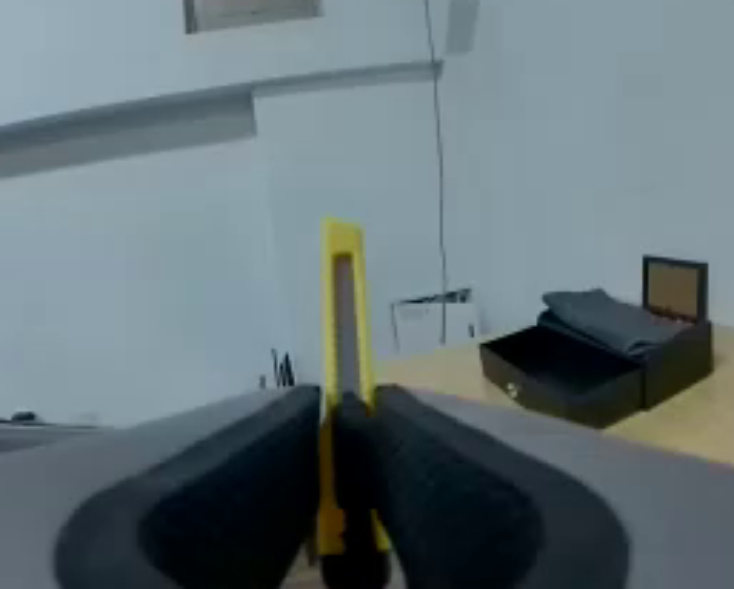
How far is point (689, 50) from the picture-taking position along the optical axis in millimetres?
551

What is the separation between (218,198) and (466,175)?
2.840 feet

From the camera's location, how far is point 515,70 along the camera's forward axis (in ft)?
3.478

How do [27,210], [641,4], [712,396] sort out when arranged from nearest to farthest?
[712,396], [641,4], [27,210]

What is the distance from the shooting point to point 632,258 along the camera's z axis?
0.858m

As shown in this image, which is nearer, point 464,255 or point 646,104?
point 646,104

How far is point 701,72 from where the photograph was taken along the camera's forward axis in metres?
0.548

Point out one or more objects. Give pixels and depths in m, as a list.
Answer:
- thin yellow utility knife (338,370): 0.123 m
- box (595,353): 0.636 m

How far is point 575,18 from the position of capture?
2.546ft

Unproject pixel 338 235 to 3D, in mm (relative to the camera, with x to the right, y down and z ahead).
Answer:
(-9, -18, 134)

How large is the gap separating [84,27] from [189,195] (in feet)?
2.308

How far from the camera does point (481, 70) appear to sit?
1232 mm

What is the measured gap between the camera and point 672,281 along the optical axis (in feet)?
2.450

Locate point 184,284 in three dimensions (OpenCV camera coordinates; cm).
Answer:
(-63.7, -1.7, 144.9)

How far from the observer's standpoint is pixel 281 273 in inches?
55.32

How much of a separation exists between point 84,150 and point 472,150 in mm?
1385

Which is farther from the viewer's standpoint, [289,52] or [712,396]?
[289,52]

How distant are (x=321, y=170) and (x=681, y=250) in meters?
1.029
